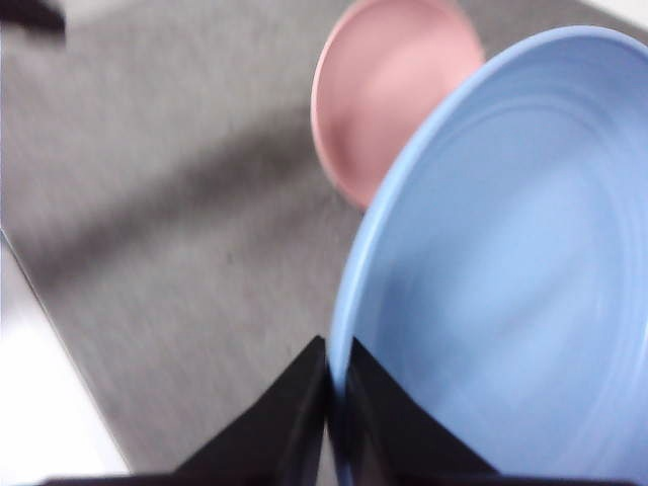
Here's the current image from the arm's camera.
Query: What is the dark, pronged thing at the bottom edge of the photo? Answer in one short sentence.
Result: It looks like the gripper that the camera is mounted on.
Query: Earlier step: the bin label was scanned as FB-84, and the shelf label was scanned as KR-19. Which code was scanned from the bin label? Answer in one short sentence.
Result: The bin label was scanned as FB-84.
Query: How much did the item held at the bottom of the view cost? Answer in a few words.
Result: Can't tell from the photo.
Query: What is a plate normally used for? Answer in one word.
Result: Eating
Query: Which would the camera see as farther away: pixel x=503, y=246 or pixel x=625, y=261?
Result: pixel x=625, y=261
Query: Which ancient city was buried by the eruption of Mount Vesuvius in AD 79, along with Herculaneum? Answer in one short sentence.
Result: Pompeii was buried by that eruption.
